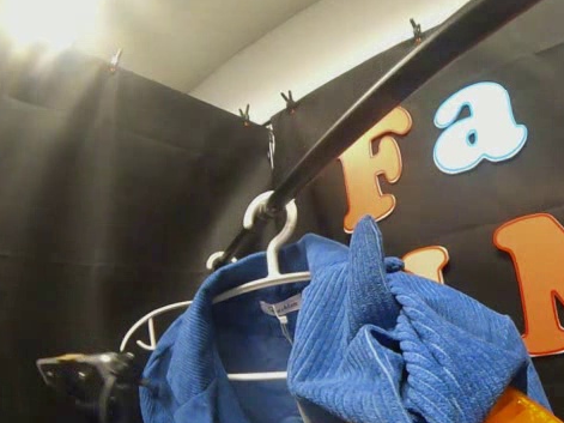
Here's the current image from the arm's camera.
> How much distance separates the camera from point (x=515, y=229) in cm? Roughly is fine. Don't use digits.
sixty-eight centimetres
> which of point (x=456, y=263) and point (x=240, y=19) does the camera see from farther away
point (x=240, y=19)
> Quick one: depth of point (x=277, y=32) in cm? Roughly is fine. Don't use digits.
two hundred seventeen centimetres
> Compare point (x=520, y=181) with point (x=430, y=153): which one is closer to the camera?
point (x=520, y=181)
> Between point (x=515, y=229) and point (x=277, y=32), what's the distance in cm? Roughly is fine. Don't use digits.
two hundred four centimetres
